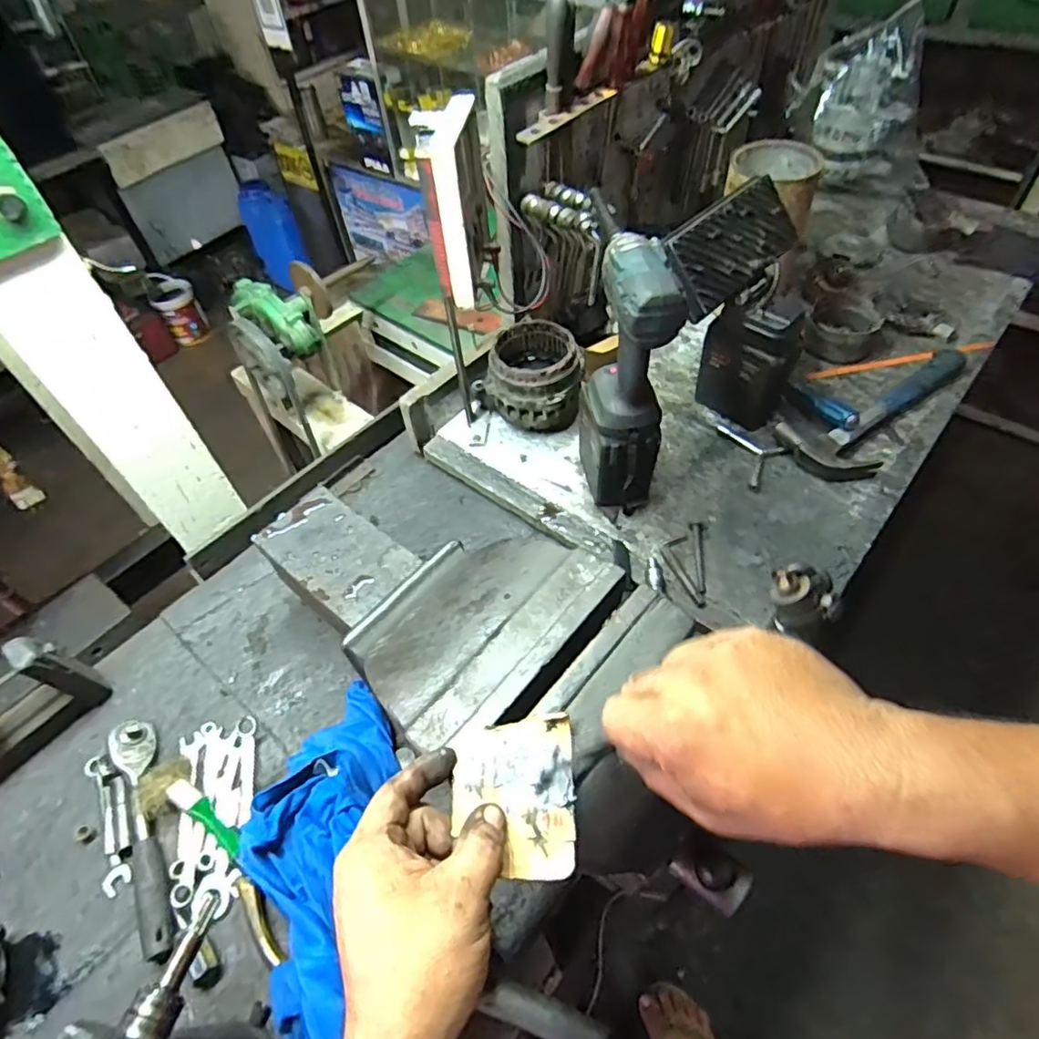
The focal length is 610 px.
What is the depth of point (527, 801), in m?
0.38
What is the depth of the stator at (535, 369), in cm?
90.3
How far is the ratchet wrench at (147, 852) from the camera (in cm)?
63.1
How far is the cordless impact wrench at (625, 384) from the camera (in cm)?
71.5
